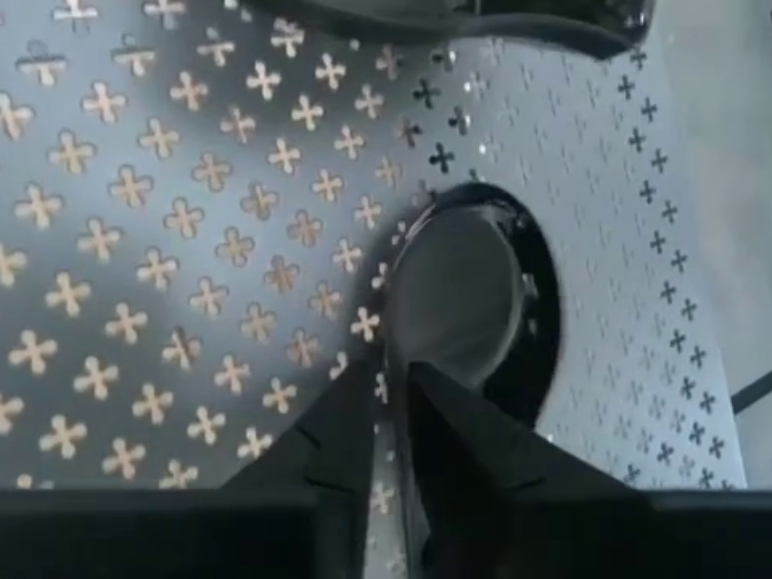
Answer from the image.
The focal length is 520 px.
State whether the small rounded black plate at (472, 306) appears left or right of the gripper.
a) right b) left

a

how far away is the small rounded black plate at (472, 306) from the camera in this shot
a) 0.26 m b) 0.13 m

b

